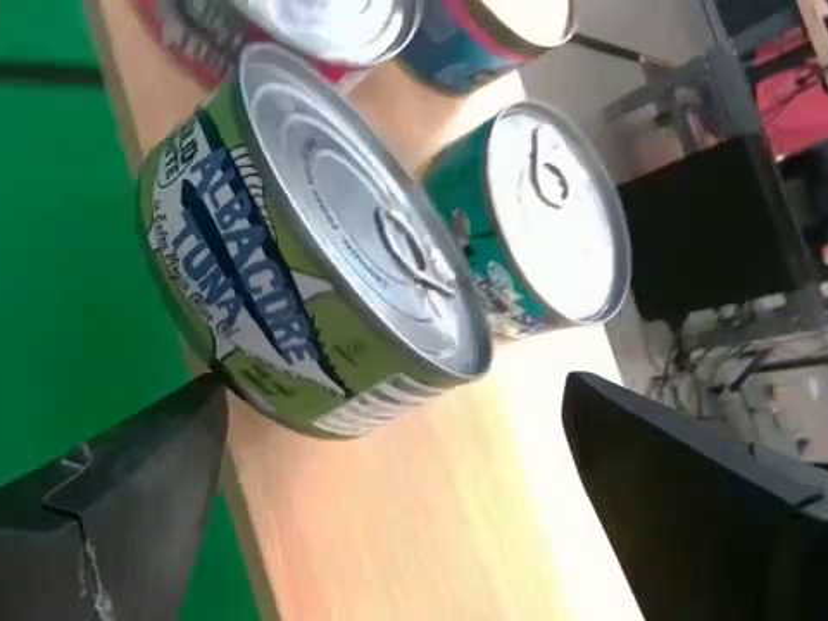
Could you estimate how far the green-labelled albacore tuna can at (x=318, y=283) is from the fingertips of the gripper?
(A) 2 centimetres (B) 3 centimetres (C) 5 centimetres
B
